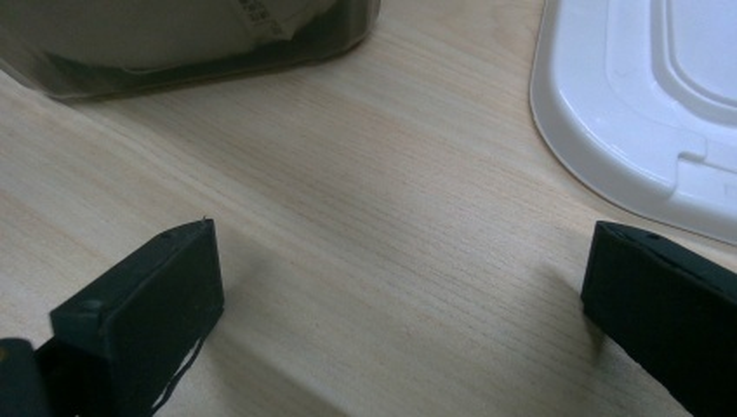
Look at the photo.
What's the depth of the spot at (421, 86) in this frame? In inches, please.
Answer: 5.1 in
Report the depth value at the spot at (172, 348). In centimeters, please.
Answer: 6.3 cm
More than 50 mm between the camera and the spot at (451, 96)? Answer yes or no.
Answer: yes
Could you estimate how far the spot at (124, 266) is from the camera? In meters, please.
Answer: 0.061 m
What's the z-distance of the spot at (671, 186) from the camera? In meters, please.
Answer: 0.099 m
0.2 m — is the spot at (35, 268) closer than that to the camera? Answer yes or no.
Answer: yes
